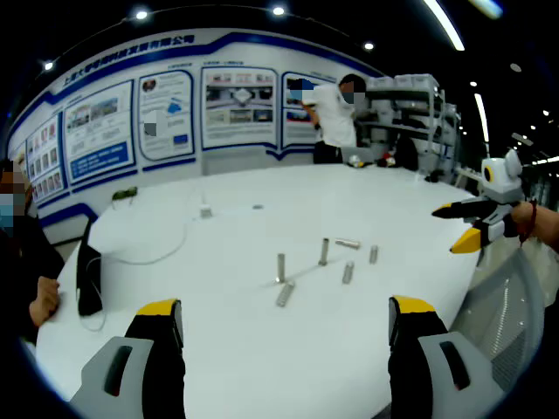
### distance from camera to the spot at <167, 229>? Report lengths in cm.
Looking through the camera, the spot at <167, 229> is about 46.4 cm away.

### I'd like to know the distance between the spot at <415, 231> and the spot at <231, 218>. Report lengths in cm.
distance from the spot at <415, 231> to the spot at <231, 218> is roughly 56.0 cm

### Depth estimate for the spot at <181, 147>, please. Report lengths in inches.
In camera coordinates, the spot at <181, 147> has a depth of 71.3 in.

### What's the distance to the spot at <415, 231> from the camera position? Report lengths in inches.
The camera is separated from the spot at <415, 231> by 18.1 in.

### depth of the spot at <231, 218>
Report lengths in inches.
Relative to the camera, the spot at <231, 218> sits at a depth of 20.9 in.

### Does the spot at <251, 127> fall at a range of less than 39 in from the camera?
no

